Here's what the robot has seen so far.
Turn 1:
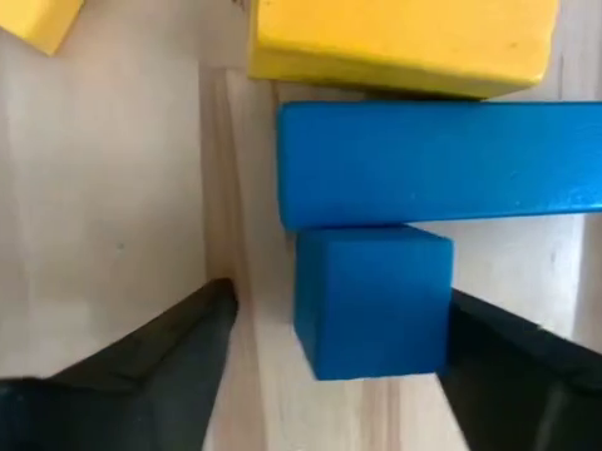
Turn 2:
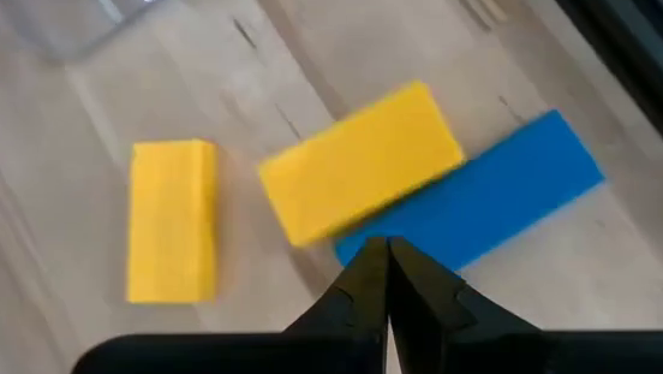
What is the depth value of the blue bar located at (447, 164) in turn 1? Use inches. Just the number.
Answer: 3.7
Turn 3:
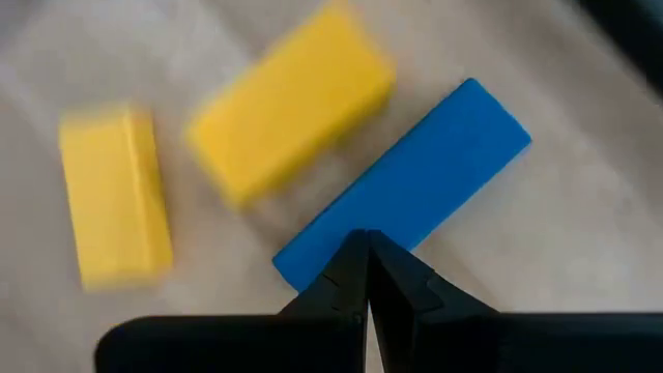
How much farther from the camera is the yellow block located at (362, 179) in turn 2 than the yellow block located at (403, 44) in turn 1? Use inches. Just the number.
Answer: 1.9
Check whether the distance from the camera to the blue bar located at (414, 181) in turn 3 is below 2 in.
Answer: No.
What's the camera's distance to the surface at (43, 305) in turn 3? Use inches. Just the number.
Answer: 5.2
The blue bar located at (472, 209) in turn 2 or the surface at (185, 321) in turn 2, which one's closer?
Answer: blue bar located at (472, 209) in turn 2
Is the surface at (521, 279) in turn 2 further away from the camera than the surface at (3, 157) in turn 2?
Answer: No.
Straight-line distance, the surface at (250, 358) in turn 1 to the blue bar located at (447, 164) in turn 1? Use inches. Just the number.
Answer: 2.8
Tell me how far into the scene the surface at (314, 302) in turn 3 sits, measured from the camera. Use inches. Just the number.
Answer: 2.5
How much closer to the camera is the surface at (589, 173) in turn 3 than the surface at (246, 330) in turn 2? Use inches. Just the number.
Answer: 1.8
